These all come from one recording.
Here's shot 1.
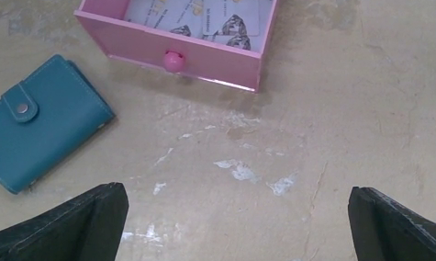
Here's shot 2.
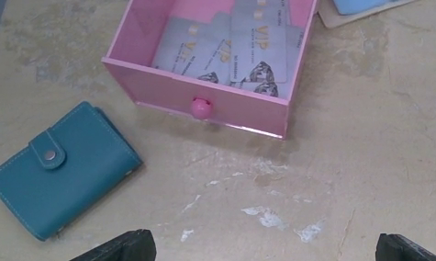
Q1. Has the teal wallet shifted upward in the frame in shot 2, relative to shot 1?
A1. No

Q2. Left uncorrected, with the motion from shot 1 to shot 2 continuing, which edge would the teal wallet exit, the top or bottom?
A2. Bottom

